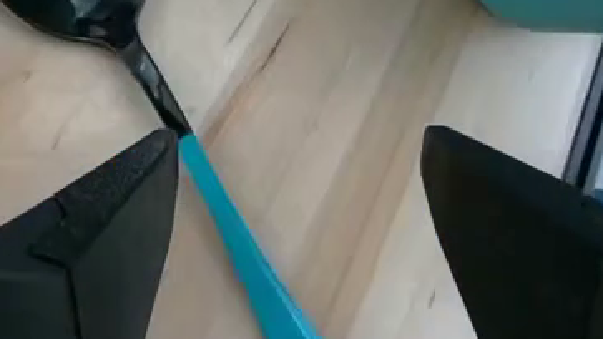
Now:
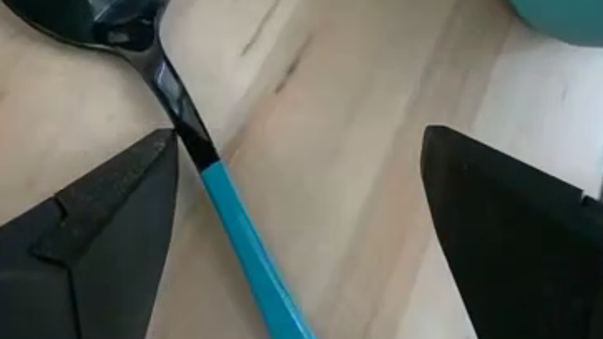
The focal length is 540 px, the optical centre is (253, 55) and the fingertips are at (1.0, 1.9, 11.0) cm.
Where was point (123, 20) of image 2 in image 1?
[103, 16]
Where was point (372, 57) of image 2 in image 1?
[346, 43]
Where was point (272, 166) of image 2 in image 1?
[252, 141]
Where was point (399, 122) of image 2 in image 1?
[370, 102]
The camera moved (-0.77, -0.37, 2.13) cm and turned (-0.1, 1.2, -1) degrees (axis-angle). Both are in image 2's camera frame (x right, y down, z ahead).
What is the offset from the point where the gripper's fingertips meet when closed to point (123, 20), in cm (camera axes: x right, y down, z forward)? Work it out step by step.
Same point in image 1: (103, 16)
Lens distortion: too large to triangulate
Depth ~ 10.5 cm
Right of the camera = (x - centre x) * depth / focal length = (123 - 253) * 10.5 / 540 = -2.5 cm
Down from the camera = (y - centre y) * depth / focal length = (20 - 55) * 10.5 / 540 = -0.7 cm
From the fingertips = (right, down, depth) - fingertips = (-2.5, -0.7, 10.5) - (1.0, 1.9, 11.0) = (-3.5, -2.6, -0.5) cm
Between the fingers? no
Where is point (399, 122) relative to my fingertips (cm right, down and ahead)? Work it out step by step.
Same point in image 1: (370, 102)
Lens distortion: small
Corrected for the turn = (370, 102) rotated by (0.1, -1.2, 1) degrees = (357, 103)
Parallax in x = 357 - 399 = -42 px
Pixels from centre = 357 - 253 = 104 px
Depth = (focal length * move right - pixels from centre * move ahead) / parallax = (540 * (-0.77) - 104 * 2.13) / (-42) = (-415.8 - 221.52) / (-42) = -637.32 / (-42) = 15.2 cm
Right of the camera = (x - centre x) * depth / focal length = (399 - 253) * 15.2 / 540 = 4.1 cm
Down from the camera = (y - centre y) * depth / focal length = (122 - 55) * 15.2 / 540 = 1.9 cm
From the fingertips = (right, down, depth) - fingertips = (4.1, 1.9, 15.2) - (1.0, 1.9, 11.0) = (3.1, 0.0, 4.2) cm
Between the fingers? no
